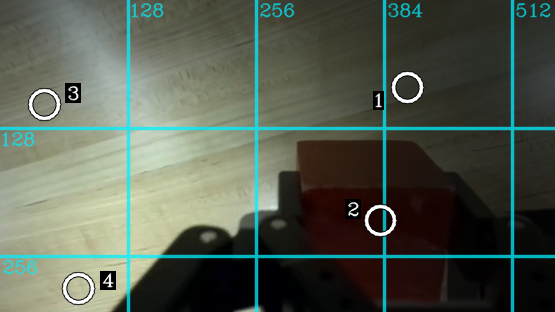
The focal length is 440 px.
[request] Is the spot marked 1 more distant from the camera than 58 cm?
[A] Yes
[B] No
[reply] B
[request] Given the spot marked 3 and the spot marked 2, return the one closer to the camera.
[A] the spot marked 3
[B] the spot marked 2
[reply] B
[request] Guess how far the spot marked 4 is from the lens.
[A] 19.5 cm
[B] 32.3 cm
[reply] B
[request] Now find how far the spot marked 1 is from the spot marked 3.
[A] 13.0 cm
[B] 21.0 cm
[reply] B
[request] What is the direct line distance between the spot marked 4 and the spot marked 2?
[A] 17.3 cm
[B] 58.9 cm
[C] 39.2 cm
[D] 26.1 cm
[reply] D
